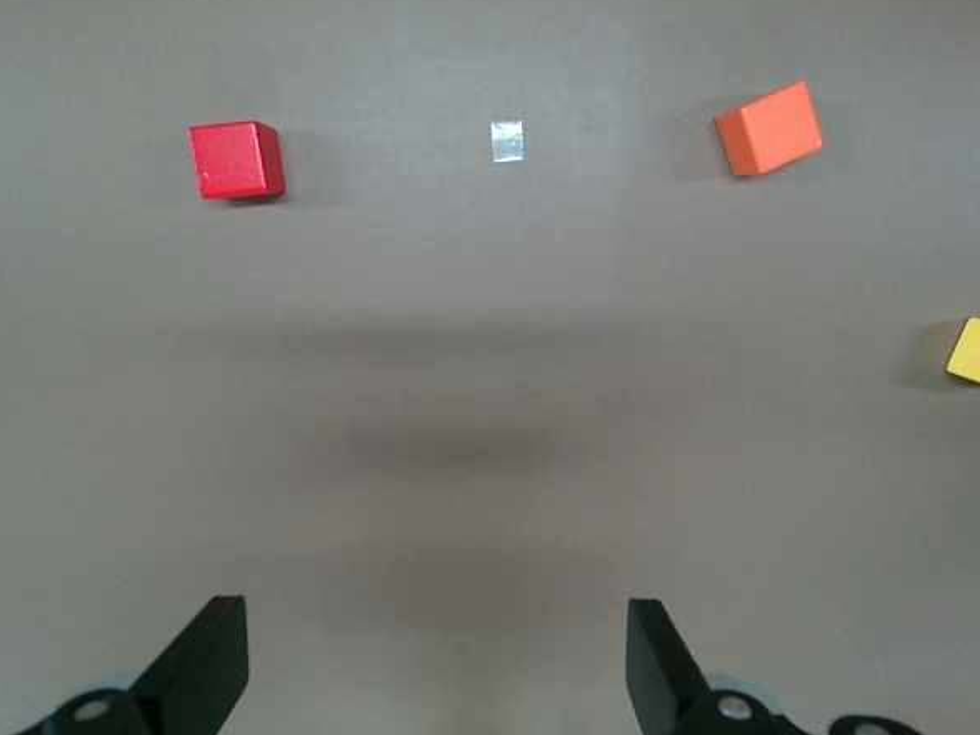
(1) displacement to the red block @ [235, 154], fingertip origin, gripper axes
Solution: left: 16.3 centimetres / up: 18.8 centimetres / forward: 30.9 centimetres
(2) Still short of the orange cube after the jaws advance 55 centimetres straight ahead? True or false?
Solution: false
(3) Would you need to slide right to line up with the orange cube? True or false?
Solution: true
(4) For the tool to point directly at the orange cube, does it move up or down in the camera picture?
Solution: up
